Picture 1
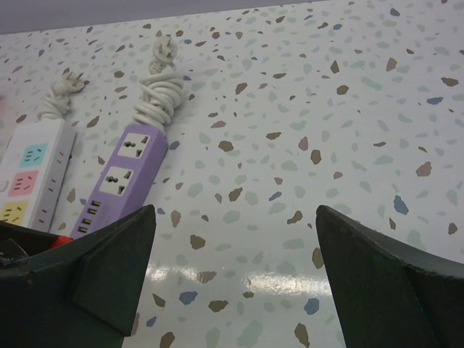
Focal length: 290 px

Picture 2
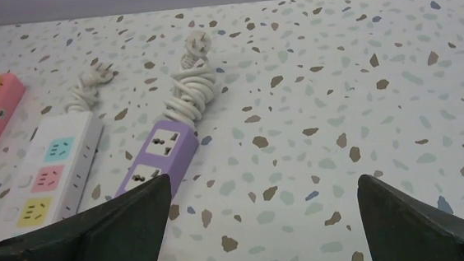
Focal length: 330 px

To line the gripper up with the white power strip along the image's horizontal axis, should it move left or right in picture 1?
left
